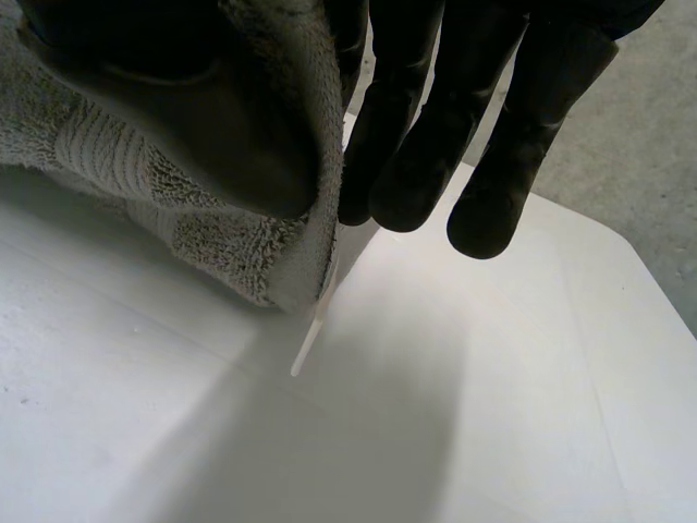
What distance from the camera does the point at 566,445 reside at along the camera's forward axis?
0.687ft

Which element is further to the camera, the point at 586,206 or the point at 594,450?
the point at 586,206

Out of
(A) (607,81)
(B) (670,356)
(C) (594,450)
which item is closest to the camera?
(C) (594,450)

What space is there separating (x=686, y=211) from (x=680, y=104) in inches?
5.72

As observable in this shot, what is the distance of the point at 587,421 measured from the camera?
0.746ft

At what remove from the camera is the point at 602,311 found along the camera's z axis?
0.342 m

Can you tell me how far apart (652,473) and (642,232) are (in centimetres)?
49.6

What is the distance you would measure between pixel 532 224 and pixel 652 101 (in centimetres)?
24.2

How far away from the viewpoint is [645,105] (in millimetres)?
544

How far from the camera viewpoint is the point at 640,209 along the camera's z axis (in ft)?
1.950

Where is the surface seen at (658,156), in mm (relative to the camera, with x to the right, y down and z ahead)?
(415, -134, 562)

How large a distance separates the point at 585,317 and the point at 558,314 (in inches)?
1.08

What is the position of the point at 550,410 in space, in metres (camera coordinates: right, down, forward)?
(0.109, 0.080, 0.225)

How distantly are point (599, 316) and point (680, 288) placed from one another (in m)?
0.409

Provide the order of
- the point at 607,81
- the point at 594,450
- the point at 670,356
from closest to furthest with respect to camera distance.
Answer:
the point at 594,450
the point at 670,356
the point at 607,81

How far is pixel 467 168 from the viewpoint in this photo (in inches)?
24.35

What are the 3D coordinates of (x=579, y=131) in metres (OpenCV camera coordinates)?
(0.320, -0.172, 0.579)

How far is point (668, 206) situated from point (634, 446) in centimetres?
49.1

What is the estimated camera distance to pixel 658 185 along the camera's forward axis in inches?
22.67

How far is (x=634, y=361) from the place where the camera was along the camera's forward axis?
293mm

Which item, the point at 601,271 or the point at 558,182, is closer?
the point at 601,271

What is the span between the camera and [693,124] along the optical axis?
1.761ft

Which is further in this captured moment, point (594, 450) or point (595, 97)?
point (595, 97)
